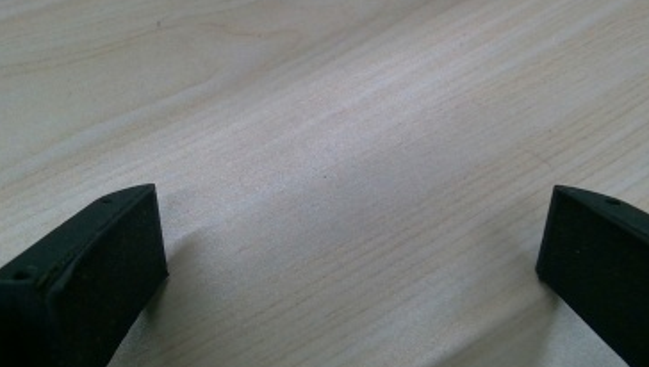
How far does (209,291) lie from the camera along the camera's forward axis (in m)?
0.10

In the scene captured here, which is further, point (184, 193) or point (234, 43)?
point (234, 43)

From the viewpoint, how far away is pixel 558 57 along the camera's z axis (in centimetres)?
13.1

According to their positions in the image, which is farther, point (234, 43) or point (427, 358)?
point (234, 43)

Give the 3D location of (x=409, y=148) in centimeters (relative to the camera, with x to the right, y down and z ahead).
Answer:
(2.5, -1.0, 11.5)

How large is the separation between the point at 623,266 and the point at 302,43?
0.11m

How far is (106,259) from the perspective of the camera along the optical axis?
65mm

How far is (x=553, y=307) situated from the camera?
0.318ft

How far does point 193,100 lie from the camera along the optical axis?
0.12 meters

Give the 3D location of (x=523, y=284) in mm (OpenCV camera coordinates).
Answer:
(50, 26, 99)

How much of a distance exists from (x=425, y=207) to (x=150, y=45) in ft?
0.34

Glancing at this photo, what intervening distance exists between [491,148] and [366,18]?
2.47 inches

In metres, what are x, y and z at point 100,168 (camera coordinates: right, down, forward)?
(-0.065, -0.004, 0.110)

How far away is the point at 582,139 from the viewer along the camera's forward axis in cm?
11.7

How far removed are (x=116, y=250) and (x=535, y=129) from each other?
117mm

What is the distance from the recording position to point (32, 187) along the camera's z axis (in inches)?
4.24

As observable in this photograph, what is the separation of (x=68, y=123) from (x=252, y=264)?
0.07m

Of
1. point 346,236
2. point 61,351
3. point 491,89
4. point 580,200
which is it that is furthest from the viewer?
point 491,89

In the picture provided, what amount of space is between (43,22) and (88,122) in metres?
0.05

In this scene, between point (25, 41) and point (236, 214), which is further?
point (25, 41)

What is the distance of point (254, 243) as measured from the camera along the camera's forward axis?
10.2 cm

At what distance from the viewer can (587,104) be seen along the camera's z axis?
0.403 feet

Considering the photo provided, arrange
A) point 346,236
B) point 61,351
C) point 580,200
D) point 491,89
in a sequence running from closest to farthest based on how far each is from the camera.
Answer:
point 61,351, point 580,200, point 346,236, point 491,89
